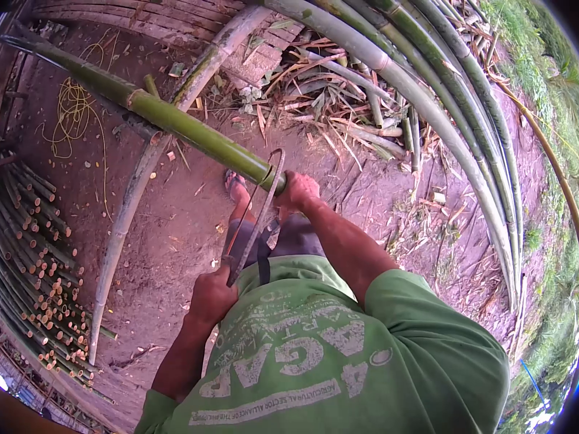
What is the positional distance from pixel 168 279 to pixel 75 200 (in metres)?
0.900

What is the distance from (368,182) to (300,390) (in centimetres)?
120.1

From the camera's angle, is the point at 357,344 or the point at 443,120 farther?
the point at 443,120

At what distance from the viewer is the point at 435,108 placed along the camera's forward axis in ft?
1.449

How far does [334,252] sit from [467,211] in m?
1.673

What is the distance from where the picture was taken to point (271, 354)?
0.196m

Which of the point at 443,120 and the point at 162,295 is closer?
the point at 443,120

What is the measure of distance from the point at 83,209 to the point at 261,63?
58.65 inches

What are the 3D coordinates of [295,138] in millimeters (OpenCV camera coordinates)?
(33, -394, 1079)

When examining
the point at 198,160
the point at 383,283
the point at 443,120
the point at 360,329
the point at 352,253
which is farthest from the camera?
the point at 198,160

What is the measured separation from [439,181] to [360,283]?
134.1 cm

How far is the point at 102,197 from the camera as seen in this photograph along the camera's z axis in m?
1.020

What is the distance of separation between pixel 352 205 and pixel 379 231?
279 mm

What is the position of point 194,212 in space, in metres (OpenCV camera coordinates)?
(-0.533, -0.026, 1.172)

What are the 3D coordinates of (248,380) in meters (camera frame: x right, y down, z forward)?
(-0.038, 0.161, 0.173)

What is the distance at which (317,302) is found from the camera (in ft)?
0.907

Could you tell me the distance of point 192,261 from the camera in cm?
122.7

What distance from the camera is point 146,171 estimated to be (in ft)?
1.635

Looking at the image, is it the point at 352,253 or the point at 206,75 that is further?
the point at 206,75

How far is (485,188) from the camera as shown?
58.7cm

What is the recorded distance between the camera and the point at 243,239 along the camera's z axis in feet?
3.255

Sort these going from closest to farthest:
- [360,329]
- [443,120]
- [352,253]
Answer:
[360,329]
[352,253]
[443,120]

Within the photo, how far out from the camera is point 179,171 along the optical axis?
108.2 centimetres
